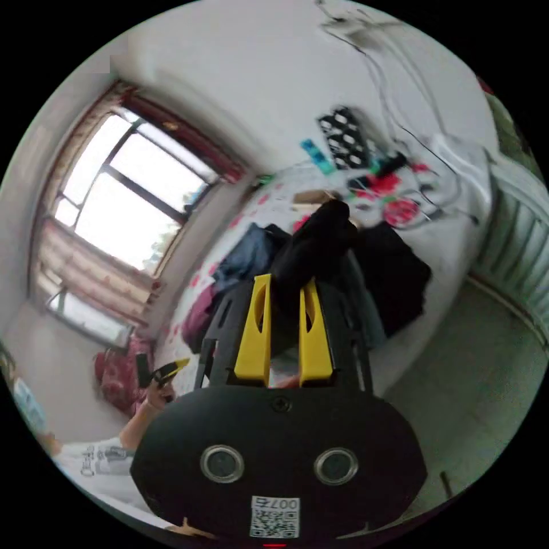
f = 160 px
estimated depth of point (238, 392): 2 inches
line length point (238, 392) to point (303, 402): 1 inch
